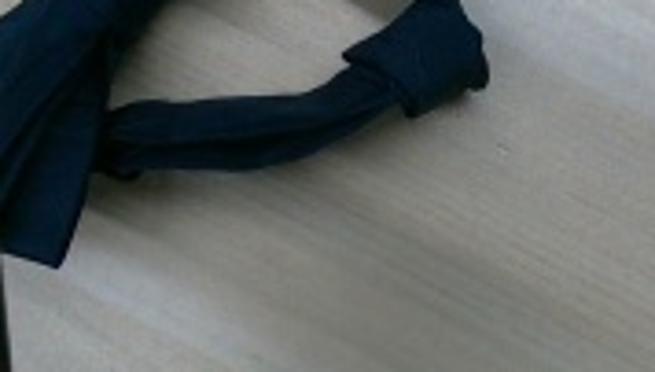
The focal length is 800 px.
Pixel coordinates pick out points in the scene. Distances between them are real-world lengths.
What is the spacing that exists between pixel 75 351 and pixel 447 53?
92mm

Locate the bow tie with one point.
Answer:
(119, 12)

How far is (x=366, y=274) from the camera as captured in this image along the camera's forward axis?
15.7 cm

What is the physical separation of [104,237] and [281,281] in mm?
36

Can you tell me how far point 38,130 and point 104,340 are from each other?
4.9cm

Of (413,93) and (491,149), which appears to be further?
(491,149)

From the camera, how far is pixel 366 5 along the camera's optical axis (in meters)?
0.158

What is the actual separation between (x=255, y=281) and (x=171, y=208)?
0.073 feet

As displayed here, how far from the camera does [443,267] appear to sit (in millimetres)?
157

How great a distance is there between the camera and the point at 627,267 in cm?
15.7

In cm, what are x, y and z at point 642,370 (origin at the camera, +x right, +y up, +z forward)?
(6.0, -3.5, 15.6)

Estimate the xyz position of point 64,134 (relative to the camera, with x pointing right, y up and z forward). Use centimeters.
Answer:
(-4.4, 0.9, 13.2)

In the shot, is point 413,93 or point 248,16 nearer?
point 413,93

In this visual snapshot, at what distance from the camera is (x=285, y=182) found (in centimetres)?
15.7

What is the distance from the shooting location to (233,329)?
0.156m

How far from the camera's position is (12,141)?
0.124m

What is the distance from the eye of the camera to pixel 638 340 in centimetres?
15.7
